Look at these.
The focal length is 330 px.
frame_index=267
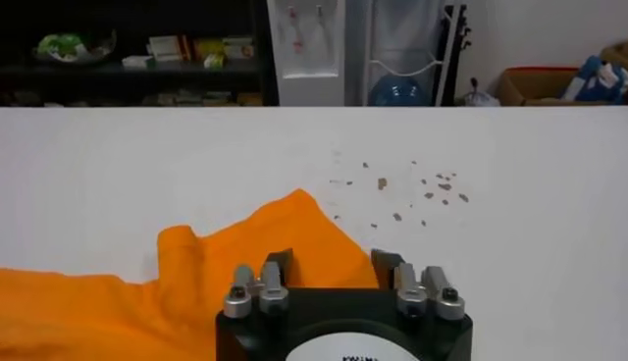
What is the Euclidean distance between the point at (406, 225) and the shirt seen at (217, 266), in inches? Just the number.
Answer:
5.8
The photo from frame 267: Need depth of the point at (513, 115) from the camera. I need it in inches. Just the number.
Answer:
14.7
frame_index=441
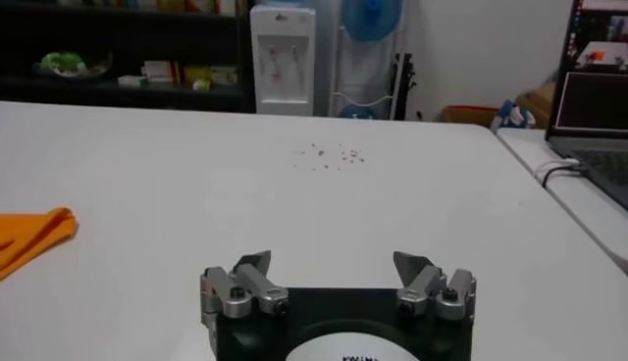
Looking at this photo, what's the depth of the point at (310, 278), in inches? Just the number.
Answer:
12.9
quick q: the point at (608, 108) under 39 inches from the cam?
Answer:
yes
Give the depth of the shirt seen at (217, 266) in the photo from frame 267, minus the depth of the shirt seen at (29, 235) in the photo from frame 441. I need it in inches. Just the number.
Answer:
-4.0
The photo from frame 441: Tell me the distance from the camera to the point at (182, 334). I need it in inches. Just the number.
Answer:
10.7
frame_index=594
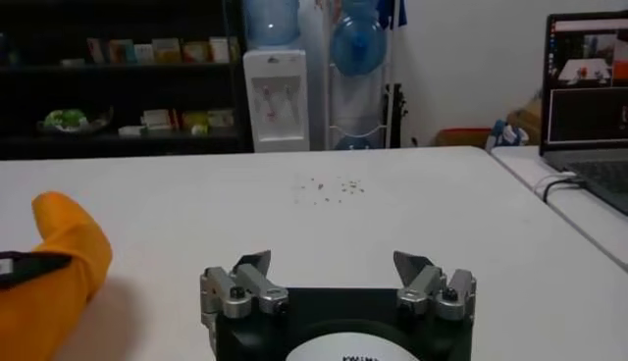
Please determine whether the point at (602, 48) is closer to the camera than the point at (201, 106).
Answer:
yes
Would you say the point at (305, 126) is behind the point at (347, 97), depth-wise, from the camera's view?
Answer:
no
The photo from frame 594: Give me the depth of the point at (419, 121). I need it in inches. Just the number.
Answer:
78.8
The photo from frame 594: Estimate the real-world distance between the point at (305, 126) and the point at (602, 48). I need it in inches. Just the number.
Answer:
48.1
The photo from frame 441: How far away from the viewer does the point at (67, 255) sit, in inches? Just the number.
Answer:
13.4
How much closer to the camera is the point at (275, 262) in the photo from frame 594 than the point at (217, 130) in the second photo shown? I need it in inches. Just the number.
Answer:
8.0
